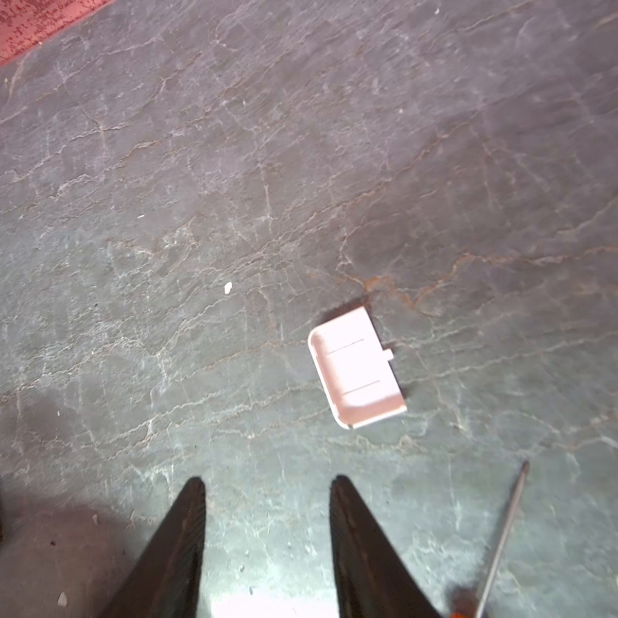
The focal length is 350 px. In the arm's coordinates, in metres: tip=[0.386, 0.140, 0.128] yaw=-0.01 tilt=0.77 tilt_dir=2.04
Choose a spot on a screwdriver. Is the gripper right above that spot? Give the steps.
Screwdriver: at (523, 475)
Where the gripper would land: (340, 433)
Gap right in the picture ≈ 0.085 m
Gap up in the picture ≈ -0.013 m
Picture right, in the arm's axes = (cos(yaw), sin(yaw)) = (cos(-0.01), sin(-0.01)) = (1.000, -0.010)
Picture up, in the arm's axes = (-sin(yaw), cos(yaw)) = (0.010, 1.000)
Move = gap right × picture right + gap up × picture up = 0.085 × (1.000, -0.010) + (-0.013) × (0.010, 1.000) = (0.085, -0.014) m
Target = tip + move = (0.386, 0.140) + (0.085, -0.014) = (0.471, 0.126) m
Length of the move = √(0.085² + (-0.014)²) = 0.086 m
Lined up (within 0.02 m)? 0.086 ≥ 0.02, so no
